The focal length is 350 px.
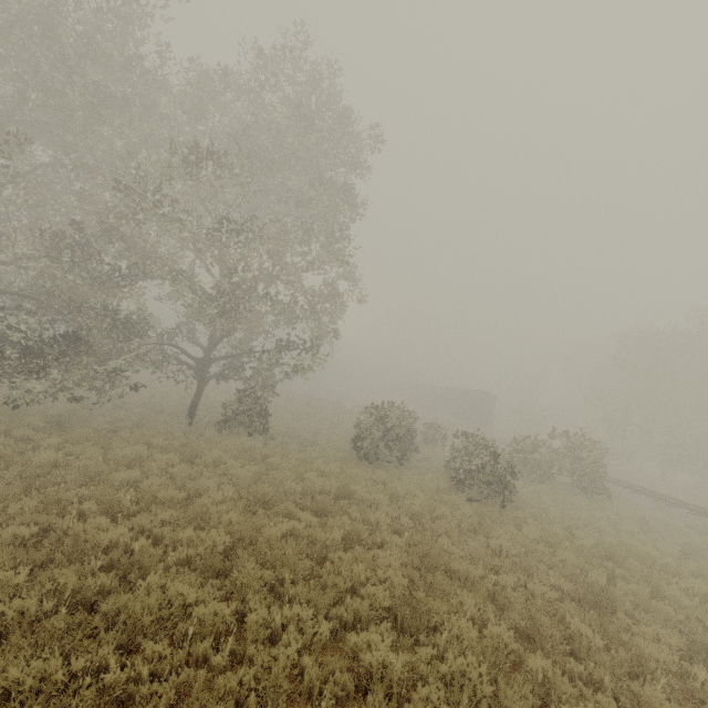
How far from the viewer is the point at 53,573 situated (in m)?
5.06

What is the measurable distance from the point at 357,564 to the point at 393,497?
5160 millimetres

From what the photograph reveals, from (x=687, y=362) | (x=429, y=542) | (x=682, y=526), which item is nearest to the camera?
(x=429, y=542)

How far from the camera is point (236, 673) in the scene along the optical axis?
4.58m

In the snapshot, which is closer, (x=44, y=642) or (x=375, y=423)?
(x=44, y=642)

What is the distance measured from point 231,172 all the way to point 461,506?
15025mm

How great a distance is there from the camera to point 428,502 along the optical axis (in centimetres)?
1091

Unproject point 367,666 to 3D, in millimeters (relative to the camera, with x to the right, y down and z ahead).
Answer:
(175, 3949, 4473)

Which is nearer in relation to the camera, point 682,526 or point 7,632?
point 7,632

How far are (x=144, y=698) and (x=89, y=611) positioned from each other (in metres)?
1.93

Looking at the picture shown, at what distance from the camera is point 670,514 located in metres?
17.2

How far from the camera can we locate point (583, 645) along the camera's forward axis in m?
6.03

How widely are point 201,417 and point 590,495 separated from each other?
65.8 feet

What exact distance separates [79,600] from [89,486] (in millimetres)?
4736

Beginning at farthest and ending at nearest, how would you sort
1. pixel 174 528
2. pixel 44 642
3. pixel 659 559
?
1. pixel 659 559
2. pixel 174 528
3. pixel 44 642

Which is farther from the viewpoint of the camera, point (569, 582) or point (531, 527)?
point (531, 527)

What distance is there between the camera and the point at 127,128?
13453mm

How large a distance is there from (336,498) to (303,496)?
103cm

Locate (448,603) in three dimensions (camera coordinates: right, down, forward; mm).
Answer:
(1782, 4699, 6668)

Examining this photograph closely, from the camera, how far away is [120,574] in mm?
5621
